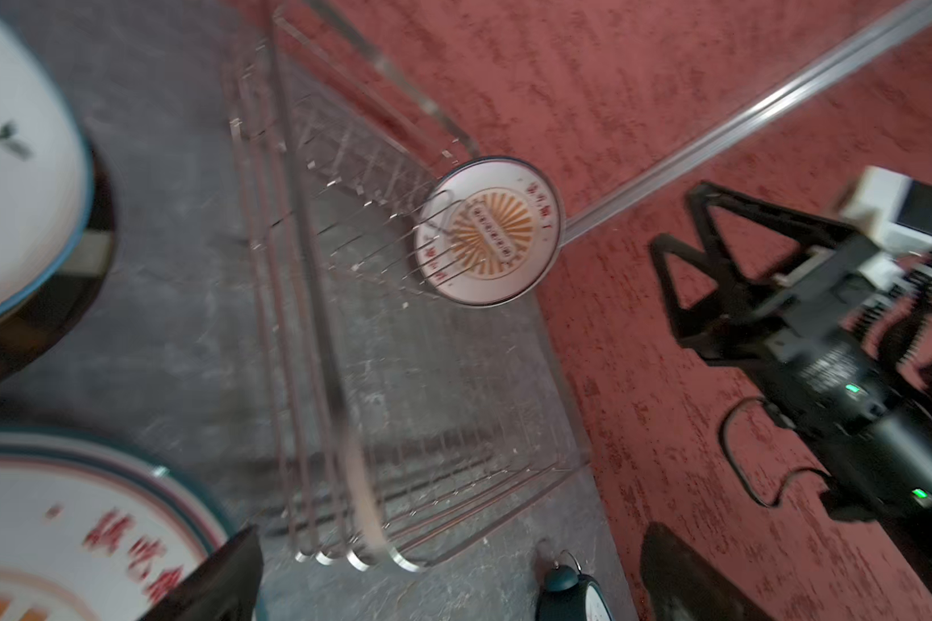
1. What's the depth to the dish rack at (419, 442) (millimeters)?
369
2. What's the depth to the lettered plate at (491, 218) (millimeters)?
462
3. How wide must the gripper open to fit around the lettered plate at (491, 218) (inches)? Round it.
7
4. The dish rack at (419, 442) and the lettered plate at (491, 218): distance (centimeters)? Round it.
26
